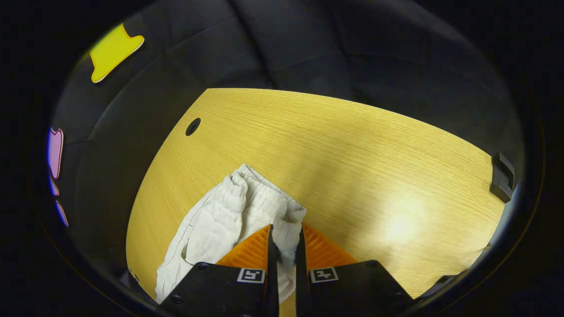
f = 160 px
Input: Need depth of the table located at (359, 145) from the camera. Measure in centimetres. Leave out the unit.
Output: 16.0
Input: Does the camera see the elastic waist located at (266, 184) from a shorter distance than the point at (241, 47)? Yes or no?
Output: yes
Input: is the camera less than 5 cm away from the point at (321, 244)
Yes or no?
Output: no
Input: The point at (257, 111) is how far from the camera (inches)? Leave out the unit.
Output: 10.2
